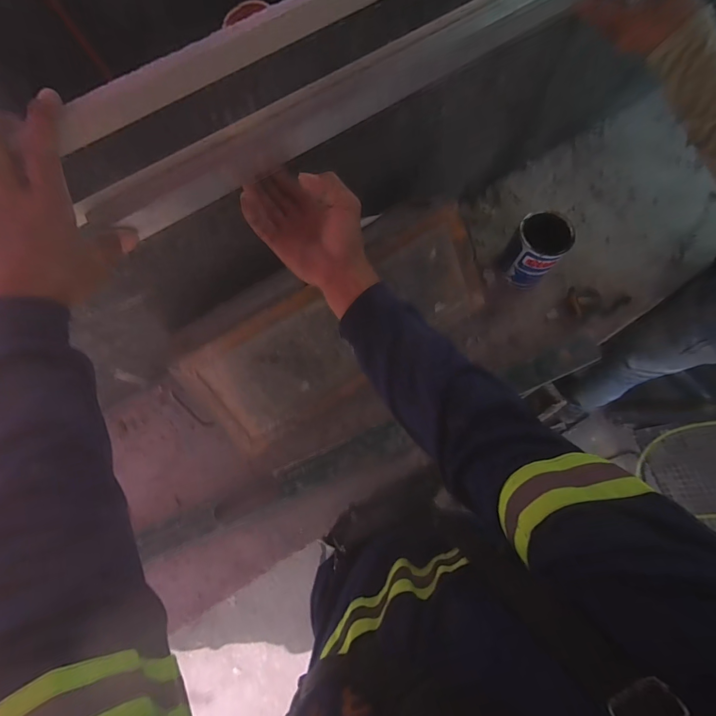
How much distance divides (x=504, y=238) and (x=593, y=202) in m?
0.23

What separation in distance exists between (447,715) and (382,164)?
0.63 metres

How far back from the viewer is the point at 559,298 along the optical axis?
785 mm

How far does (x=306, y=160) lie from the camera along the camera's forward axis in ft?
1.64

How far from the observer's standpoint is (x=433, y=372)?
38.7 cm

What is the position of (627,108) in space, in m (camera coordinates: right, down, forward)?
(0.631, -0.584, 0.883)

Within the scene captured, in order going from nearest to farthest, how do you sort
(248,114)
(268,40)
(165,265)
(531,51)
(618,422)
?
(268,40) < (248,114) < (165,265) < (531,51) < (618,422)

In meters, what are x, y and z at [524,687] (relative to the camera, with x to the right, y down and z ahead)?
(0.090, 0.178, 0.203)

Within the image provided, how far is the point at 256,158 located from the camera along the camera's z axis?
16.72 inches

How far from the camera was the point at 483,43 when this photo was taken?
1.599 ft

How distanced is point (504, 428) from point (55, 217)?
0.43m

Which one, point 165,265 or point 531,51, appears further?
point 531,51

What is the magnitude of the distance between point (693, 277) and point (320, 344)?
772mm

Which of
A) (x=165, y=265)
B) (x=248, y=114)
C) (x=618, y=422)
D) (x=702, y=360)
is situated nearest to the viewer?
(x=248, y=114)

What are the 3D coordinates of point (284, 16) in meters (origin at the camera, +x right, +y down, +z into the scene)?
(-0.066, -0.307, 0.339)

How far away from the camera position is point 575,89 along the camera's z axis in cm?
75.4

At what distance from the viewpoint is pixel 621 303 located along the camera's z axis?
0.78 m

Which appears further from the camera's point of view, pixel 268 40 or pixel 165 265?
pixel 165 265

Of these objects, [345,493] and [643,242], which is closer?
[345,493]

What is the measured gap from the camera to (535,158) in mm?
878

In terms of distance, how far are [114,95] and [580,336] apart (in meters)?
0.79

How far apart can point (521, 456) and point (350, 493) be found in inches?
15.96

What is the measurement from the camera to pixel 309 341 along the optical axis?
592 millimetres
